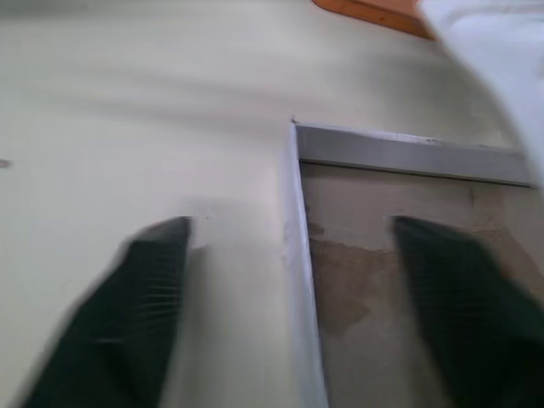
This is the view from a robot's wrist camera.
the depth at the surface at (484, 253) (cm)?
7.4
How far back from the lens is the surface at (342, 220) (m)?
0.123
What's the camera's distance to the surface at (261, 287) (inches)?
4.1
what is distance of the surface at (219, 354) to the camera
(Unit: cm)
9.2
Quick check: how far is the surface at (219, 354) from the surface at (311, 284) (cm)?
3.0
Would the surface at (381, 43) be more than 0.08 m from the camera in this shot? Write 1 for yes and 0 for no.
1
